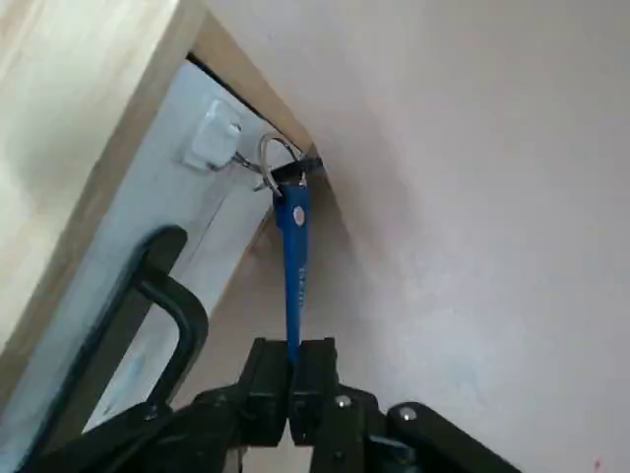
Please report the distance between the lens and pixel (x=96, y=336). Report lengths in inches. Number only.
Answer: 5.5
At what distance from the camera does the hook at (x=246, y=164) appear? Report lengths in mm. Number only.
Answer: 172
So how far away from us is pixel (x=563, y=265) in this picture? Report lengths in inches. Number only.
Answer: 10.8
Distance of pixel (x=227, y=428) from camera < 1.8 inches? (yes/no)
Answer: no
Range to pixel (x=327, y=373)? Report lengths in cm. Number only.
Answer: 11.9
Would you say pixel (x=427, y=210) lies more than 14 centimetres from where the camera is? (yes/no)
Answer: yes
